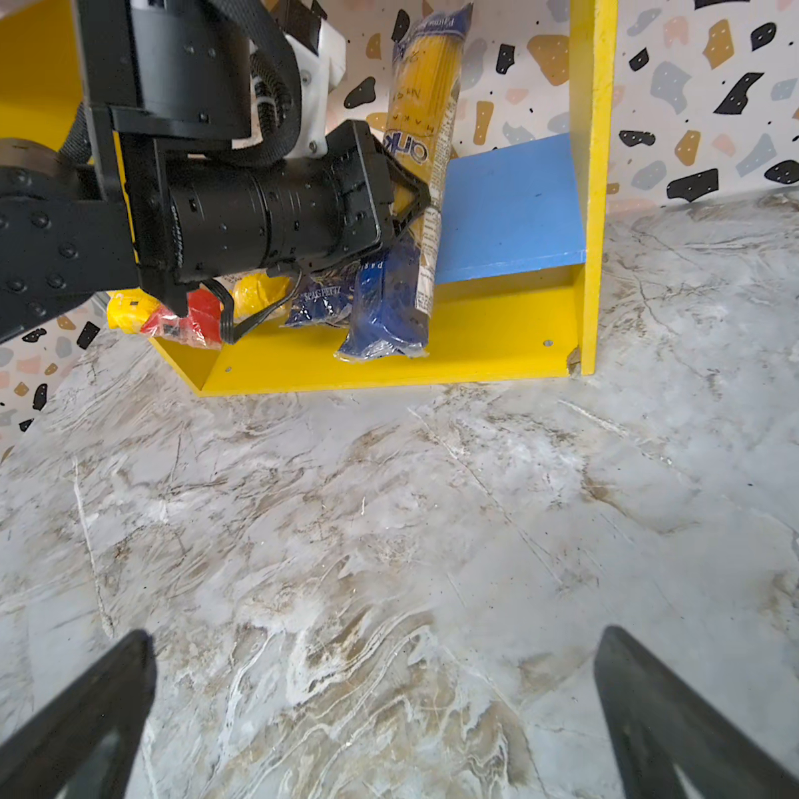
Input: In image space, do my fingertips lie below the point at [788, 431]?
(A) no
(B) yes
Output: B
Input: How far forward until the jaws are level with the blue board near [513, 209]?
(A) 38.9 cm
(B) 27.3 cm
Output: A
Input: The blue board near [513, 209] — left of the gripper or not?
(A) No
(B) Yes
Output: A
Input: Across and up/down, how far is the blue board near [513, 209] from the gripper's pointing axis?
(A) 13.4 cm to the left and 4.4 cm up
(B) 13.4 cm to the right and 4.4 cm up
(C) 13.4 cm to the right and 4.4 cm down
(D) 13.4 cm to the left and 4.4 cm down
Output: B
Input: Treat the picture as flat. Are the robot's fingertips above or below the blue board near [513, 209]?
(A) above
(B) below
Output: B
